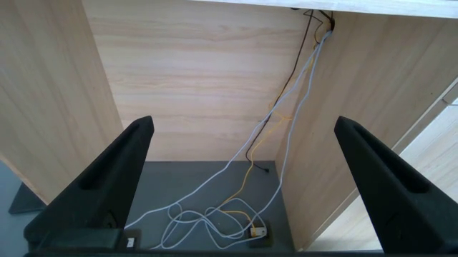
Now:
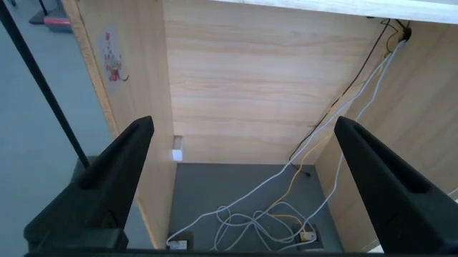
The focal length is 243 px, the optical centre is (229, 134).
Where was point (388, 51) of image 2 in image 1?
[316, 42]
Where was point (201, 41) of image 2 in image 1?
[128, 38]
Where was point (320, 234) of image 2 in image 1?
[272, 230]
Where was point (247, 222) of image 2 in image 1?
[198, 219]
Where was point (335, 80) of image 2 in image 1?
[274, 73]
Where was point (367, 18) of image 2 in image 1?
[292, 9]
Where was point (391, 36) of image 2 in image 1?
[318, 27]
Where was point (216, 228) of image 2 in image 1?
[165, 225]
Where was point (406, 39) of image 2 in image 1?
[332, 30]
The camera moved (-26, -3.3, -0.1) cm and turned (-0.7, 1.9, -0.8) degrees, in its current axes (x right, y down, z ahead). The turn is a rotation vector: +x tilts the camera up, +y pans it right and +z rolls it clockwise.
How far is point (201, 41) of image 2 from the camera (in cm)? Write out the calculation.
In image 1: (128, 38)
Lens distortion: small
With the camera's turn undone = (128, 38) rotated by (0.7, -1.9, 0.8) degrees = (119, 32)
Shift in x = 119 - 201 = -82 px
Pixels from centre = 119 - 229 = -110 px
Depth = (focal length * move right - pixels from centre * move ahead) / shift = (243 * (-26) - (-110) * (-0.1)) / (-82) = (-6318 - 11) / (-82) = -6329 / (-82) = 77.2 cm
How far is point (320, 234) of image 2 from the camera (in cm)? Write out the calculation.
In image 1: (272, 230)
Lens distortion: small
With the camera's turn undone = (272, 230) rotated by (0.7, -1.9, 0.8) degrees = (262, 227)
Shift in x = 262 - 320 = -58 px
Pixels from centre = 262 - 229 = 33 px
Depth = (focal length * move right - pixels from centre * move ahead) / shift = (243 * (-26) - 33 * (-0.1)) / (-58) = (-6318 - (-3.3)) / (-58) = -6314.7 / (-58) = 108.9 cm
